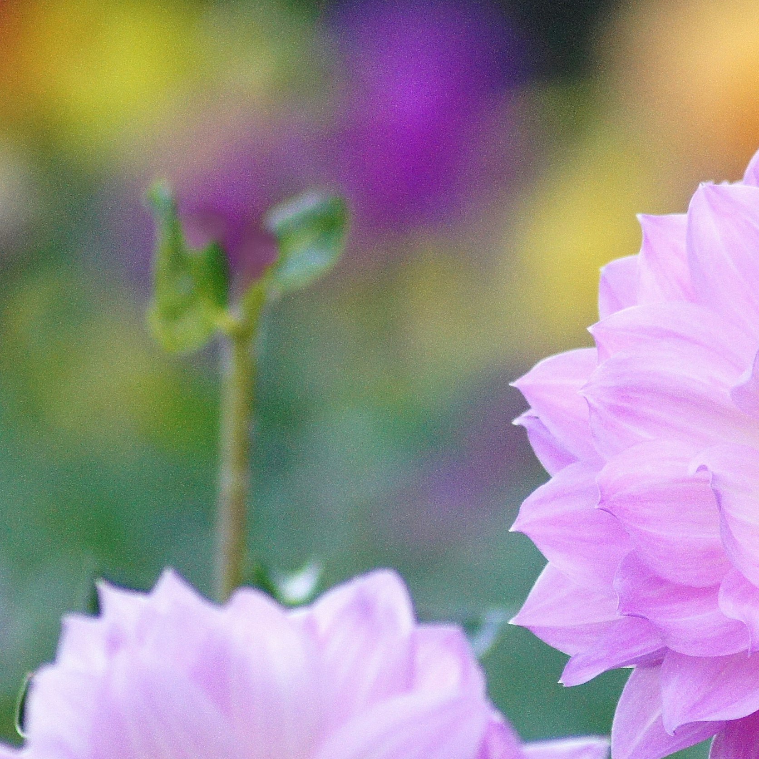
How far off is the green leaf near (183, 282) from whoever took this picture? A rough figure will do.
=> I'd estimate 33 cm.
